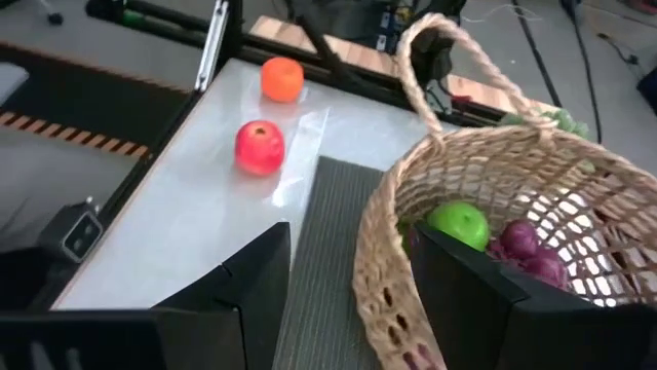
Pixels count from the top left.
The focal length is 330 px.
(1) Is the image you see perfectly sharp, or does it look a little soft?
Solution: It looks a little soft, though the main objects are still easy to make out.
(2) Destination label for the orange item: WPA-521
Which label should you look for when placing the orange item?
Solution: You should look for the label WPA-521.
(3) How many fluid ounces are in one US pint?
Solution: There are 16 US fluid ounces in one US pint.
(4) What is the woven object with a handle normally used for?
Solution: Holding and carrying things
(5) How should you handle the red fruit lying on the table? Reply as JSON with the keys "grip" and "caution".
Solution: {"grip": "close the fingers gently around its sides", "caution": "avoid squeezing hard or letting it roll away"}
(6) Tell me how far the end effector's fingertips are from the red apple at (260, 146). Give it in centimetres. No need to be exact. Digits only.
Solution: 36
